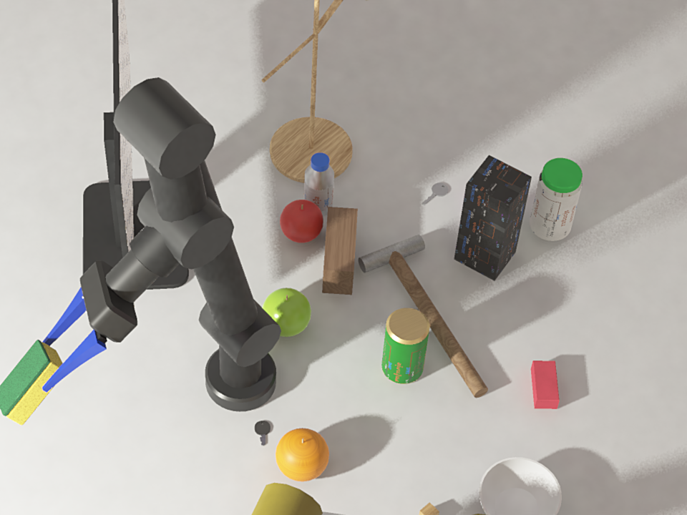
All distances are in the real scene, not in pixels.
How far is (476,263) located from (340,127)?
364 mm

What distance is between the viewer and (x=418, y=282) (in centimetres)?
264.6

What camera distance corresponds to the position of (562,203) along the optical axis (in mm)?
2647

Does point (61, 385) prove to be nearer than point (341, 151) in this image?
Yes

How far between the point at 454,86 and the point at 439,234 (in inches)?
13.10

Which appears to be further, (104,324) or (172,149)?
(104,324)

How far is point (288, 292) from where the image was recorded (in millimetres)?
2567

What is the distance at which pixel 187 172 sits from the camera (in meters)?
1.96

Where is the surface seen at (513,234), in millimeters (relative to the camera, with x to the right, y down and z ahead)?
(273, -36, 2640)

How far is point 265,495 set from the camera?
2.02m

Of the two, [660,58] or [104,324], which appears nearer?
[104,324]

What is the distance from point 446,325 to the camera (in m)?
2.60

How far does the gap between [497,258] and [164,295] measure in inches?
21.14

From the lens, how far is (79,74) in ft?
9.55

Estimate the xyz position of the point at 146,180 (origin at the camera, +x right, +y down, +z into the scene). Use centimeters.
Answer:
(-33.1, -12.9, 276.4)

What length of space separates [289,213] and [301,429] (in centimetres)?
40.6

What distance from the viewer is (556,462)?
248.9 centimetres
